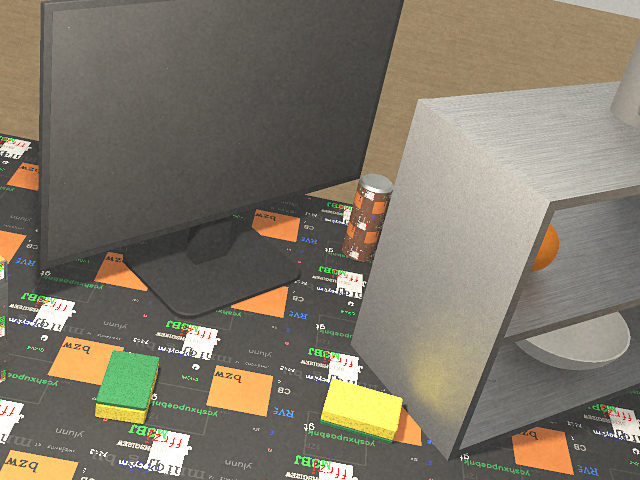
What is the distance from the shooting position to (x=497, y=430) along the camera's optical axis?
1.092 m

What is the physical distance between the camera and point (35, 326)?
1.106m

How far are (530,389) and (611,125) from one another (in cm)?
36.6

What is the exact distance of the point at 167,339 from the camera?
113.3 cm

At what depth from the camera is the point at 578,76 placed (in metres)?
4.203

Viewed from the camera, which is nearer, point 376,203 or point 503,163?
point 503,163

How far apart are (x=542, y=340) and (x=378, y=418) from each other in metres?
0.330

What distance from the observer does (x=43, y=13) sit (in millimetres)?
881

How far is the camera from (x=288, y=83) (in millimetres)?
1168

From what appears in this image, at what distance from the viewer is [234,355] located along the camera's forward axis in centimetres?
113.2

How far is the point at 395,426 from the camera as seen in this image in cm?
104.6

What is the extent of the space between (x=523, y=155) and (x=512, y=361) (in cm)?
38.9

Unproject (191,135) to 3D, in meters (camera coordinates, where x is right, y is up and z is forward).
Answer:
(-0.162, 0.132, 1.102)

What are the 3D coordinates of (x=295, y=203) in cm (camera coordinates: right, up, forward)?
(-4.1, 6.1, 146.9)

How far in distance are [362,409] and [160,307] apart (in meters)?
0.316
